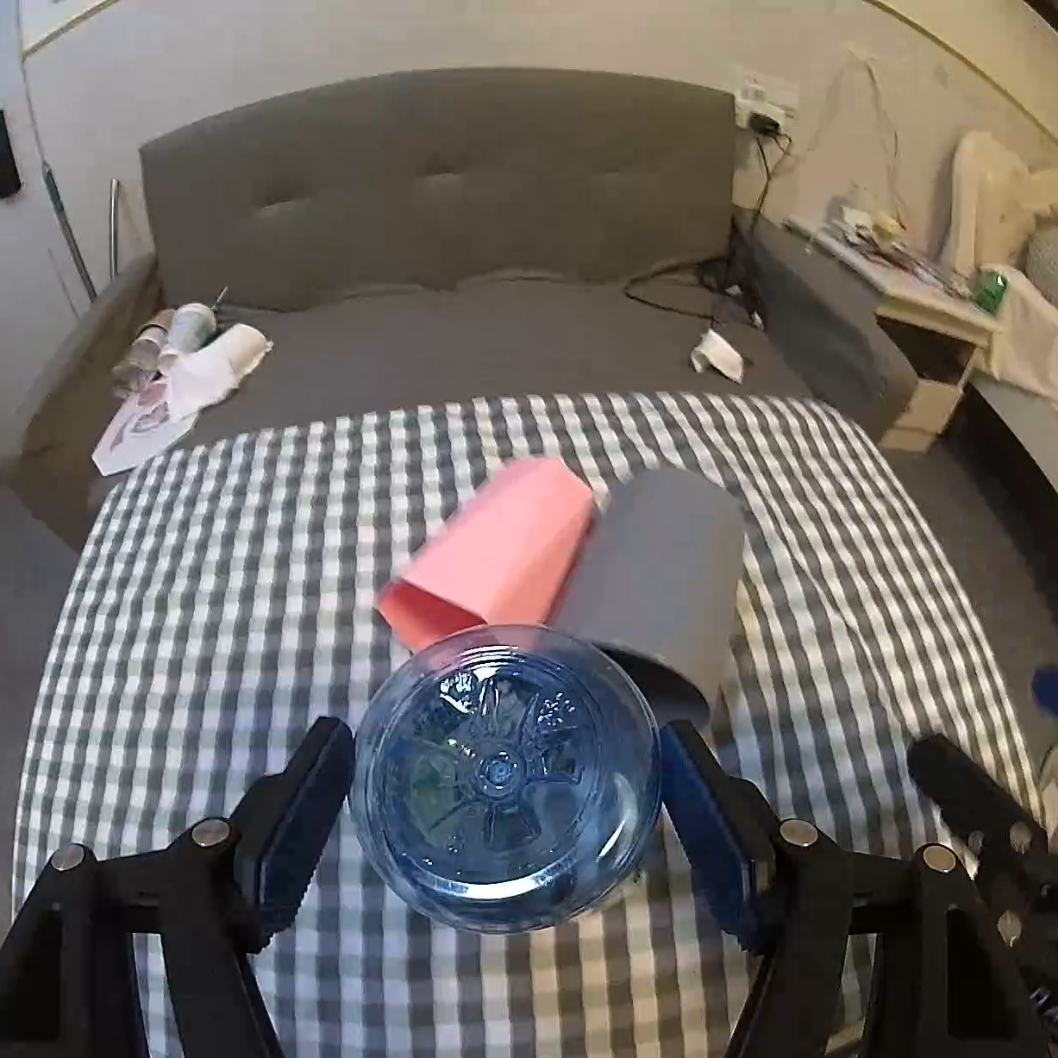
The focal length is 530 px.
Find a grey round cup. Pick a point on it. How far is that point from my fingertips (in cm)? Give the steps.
Where the fingertips would meet: pixel (503, 729), depth ≈ 13.1 cm
Grey round cup: pixel (649, 589), depth ≈ 17.9 cm
Forward = object depth - fingertip depth = 17.9 - 13.1 = 4.8 cm
Right of the fingertips ≈ 5.0 cm
Down from the fingertips ≈ -3.5 cm
Distance = √(forward² + right² + down²) = √(4.8² + 5.0² + (-3.5)²) = 7.8 cm
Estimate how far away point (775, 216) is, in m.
0.897
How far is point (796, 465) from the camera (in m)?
0.316
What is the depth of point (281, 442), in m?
0.328
